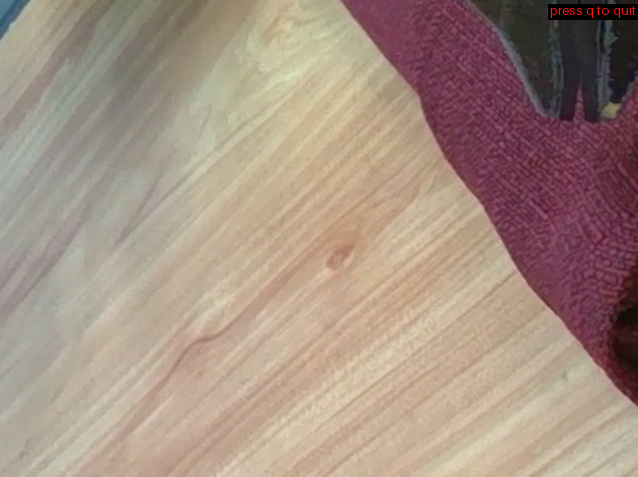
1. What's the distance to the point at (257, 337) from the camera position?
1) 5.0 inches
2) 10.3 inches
2) 10.3 inches
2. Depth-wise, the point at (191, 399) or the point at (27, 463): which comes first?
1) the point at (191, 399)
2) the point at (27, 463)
1) the point at (191, 399)
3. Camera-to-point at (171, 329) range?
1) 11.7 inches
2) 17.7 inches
1) 11.7 inches
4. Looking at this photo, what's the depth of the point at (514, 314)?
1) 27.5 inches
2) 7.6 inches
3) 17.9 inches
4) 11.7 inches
2) 7.6 inches
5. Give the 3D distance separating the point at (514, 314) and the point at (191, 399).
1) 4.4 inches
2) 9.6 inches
1) 4.4 inches
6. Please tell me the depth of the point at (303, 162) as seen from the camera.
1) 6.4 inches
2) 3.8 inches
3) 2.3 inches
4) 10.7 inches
4) 10.7 inches
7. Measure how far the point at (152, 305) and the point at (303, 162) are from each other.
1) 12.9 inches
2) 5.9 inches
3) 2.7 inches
3) 2.7 inches
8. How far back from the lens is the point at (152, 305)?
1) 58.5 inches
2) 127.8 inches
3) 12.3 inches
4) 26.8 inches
3) 12.3 inches
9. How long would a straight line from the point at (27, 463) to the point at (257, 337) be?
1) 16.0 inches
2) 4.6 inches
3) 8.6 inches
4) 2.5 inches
2) 4.6 inches
